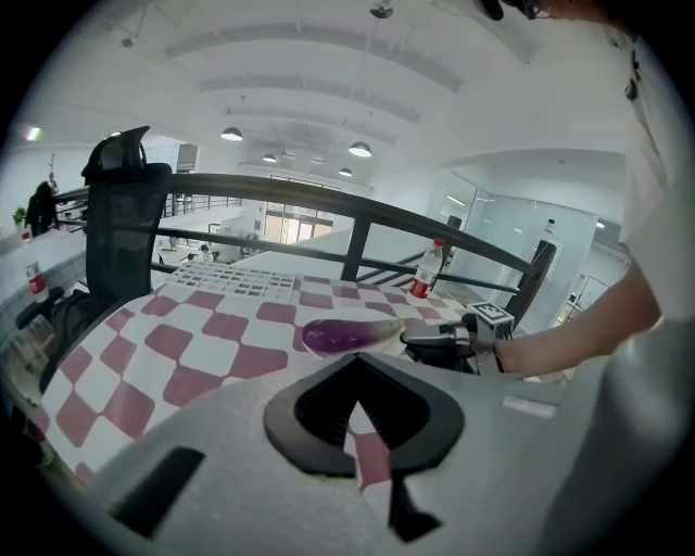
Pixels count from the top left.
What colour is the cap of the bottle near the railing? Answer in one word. Red
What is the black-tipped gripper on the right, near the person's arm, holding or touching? A purple eggplant-like object
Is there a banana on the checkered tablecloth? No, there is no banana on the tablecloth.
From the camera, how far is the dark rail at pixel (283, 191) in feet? about 1.6 feet
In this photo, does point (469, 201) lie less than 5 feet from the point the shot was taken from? no
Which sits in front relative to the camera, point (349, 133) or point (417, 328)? point (417, 328)
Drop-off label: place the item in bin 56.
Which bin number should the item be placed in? The item should be placed in bin 56.
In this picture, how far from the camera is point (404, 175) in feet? about 12.1 feet
